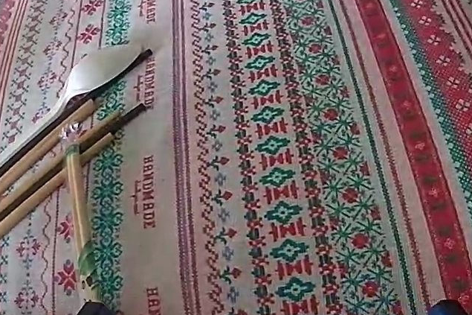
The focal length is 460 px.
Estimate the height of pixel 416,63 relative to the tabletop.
approximately 0.0 inches

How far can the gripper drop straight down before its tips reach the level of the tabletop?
approximately 2.3 inches

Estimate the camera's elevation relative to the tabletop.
approximately 7.4 inches

